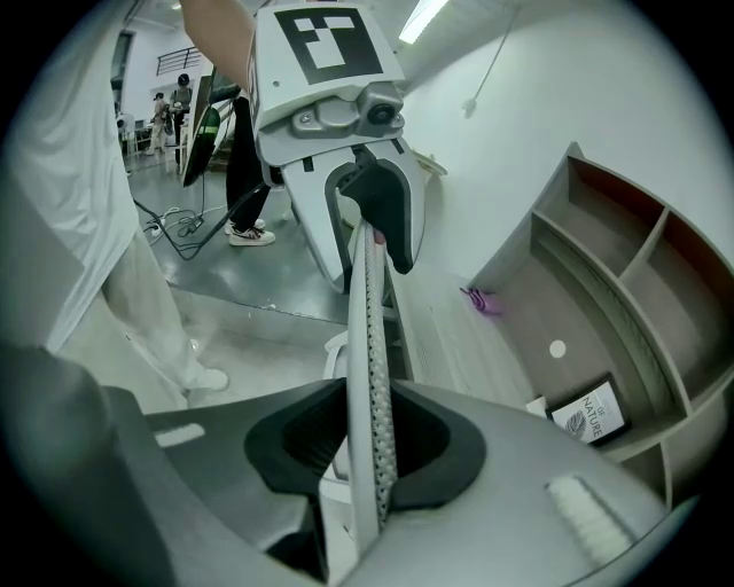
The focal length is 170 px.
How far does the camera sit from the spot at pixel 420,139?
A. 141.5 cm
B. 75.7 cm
A. 141.5 cm
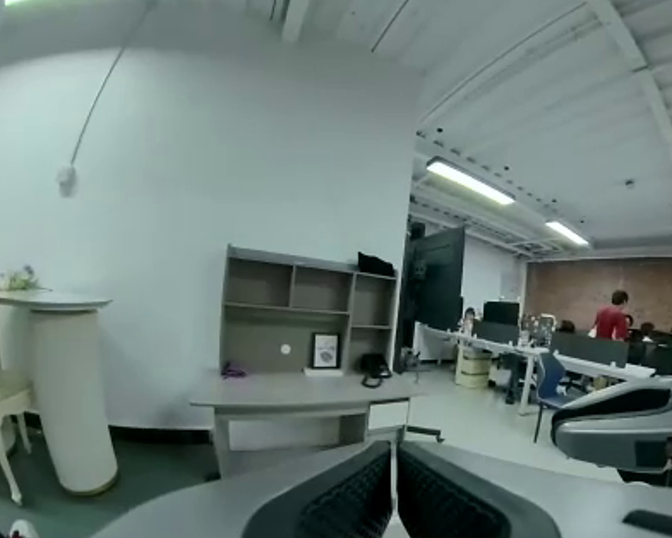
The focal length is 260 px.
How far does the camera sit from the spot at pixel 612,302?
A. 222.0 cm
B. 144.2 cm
A. 222.0 cm
